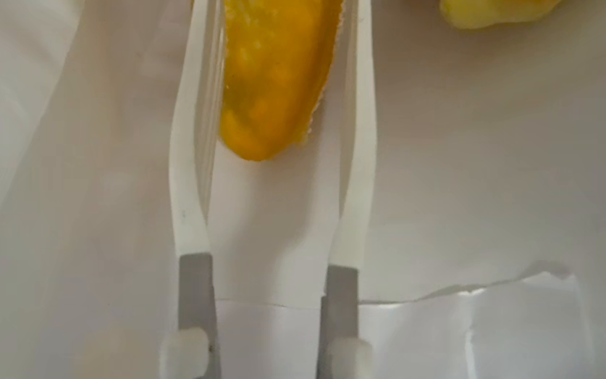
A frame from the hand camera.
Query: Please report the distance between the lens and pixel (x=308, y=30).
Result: Close to 159 mm.
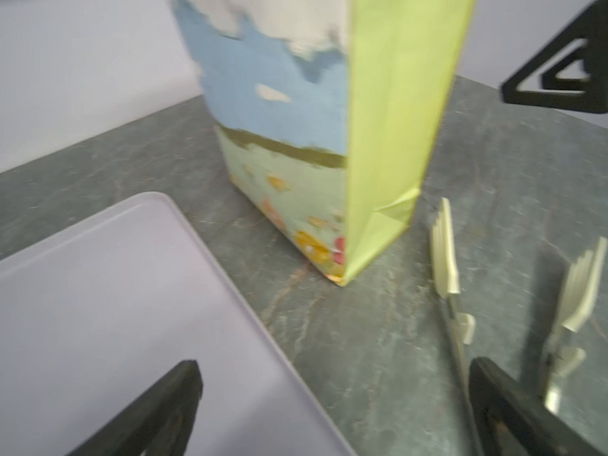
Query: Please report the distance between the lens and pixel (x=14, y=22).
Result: Close to 380 mm.
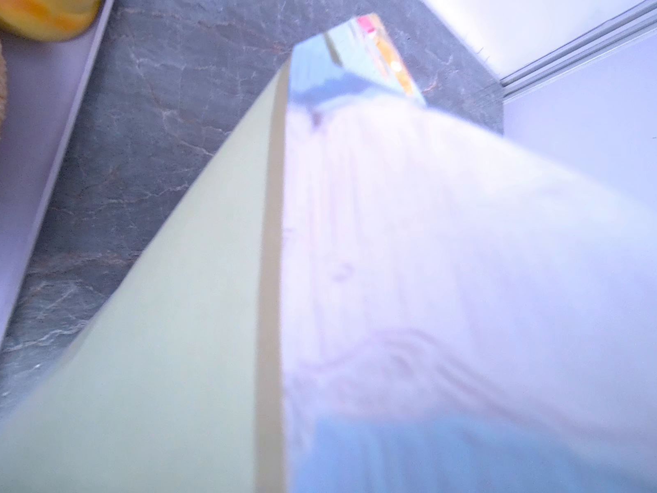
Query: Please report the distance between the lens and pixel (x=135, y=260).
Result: Close to 193 mm.
